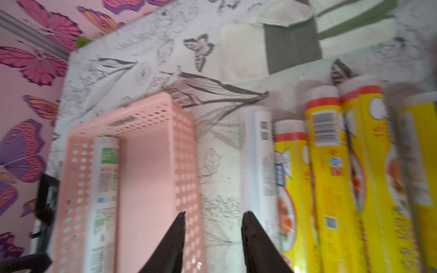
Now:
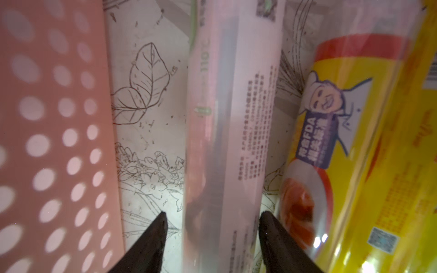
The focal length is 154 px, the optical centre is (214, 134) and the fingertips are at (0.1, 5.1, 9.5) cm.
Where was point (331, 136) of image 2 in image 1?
[283, 172]
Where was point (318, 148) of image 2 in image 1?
[281, 178]
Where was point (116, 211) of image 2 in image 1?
[201, 231]
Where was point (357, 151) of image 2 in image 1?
[295, 176]
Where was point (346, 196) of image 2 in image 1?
[298, 198]
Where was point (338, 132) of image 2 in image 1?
[284, 169]
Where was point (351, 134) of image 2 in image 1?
[289, 169]
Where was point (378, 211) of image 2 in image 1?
[323, 206]
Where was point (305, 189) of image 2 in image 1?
[282, 198]
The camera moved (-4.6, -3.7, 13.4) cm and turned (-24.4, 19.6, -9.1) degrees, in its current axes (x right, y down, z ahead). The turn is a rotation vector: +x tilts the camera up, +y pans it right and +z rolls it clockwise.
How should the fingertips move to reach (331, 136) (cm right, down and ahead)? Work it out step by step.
Same point in image 1: (283, 172)
Lens distortion: small
Corrected for the turn = (283, 172) rotated by (24.4, -19.6, 9.1) degrees = (224, 110)
Shift in x = 224 - 331 = -107 px
Pixels from centre = 224 - 214 = 10 px
Depth = (focal length · move right - pixels from centre · move ahead) / shift = (154 · (-4.6) - 10 · 13.4) / (-107) = (-708.4 - 134) / (-107) = -842.4 / (-107) = 7.9 cm
Right of the camera = (x - centre x) · depth / focal length = (331 - 214) · 7.9 / 154 = 6.0 cm
Down from the camera = (y - centre y) · depth / focal length = (136 - 134) · 7.9 / 154 = 0.1 cm
Offset = (right, down, depth) - fingertips = (6.0, 0.1, 7.9) - (0.1, 5.1, 9.5) = (5.9, -5.0, -1.6) cm
Would the fingertips close on that exact spot? no
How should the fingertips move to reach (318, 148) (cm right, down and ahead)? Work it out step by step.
Same point in image 1: (281, 178)
Lens distortion: small
Corrected for the turn = (281, 178) rotated by (24.4, -19.6, 9.1) degrees = (221, 115)
Shift in x = 221 - 318 = -97 px
Pixels from centre = 221 - 214 = 7 px
Depth = (focal length · move right - pixels from centre · move ahead) / shift = (154 · (-4.6) - 7 · 13.4) / (-97) = (-708.4 - 93.8) / (-97) = -802.2 / (-97) = 8.3 cm
Right of the camera = (x - centre x) · depth / focal length = (318 - 214) · 8.3 / 154 = 5.6 cm
Down from the camera = (y - centre y) · depth / focal length = (148 - 134) · 8.3 / 154 = 0.8 cm
Offset = (right, down, depth) - fingertips = (5.6, 0.8, 8.3) - (0.1, 5.1, 9.5) = (5.5, -4.3, -1.2) cm
Would the fingertips close on that exact spot? no
